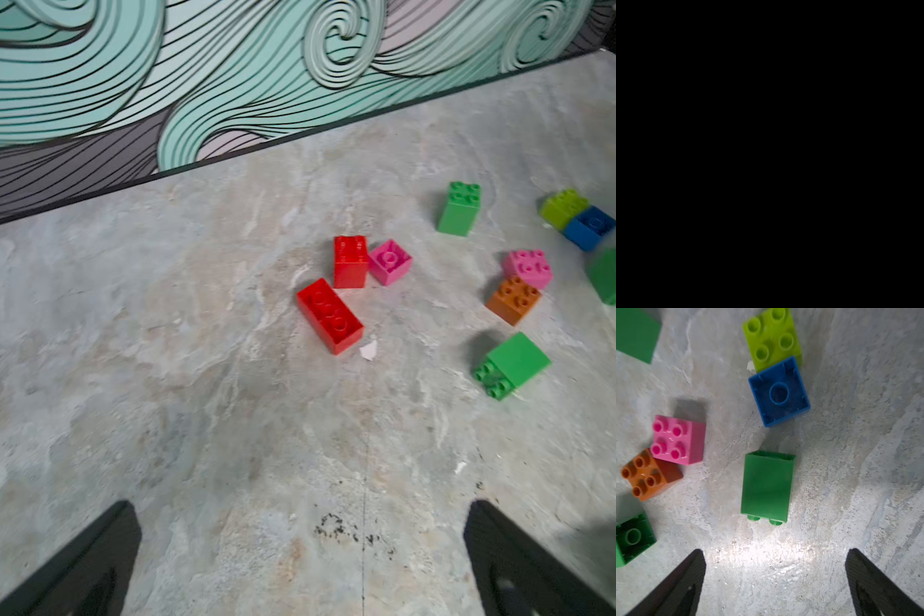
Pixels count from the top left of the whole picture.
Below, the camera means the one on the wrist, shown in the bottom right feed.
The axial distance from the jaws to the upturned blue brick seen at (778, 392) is 0.062 m.
